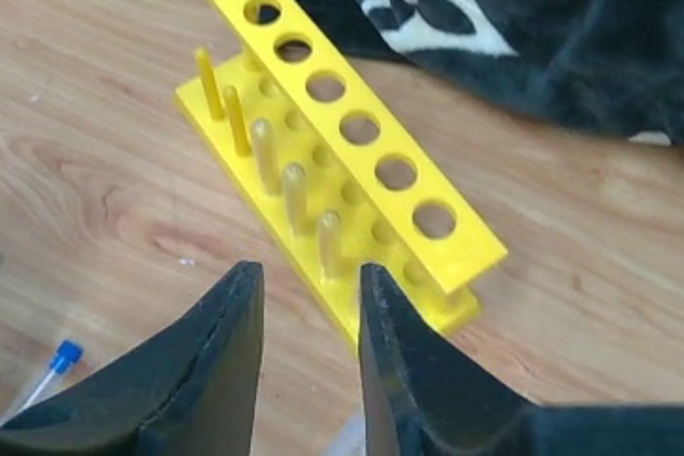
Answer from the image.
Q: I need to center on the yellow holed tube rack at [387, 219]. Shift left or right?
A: Right.
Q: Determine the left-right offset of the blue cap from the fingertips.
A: Left 5.8 inches.
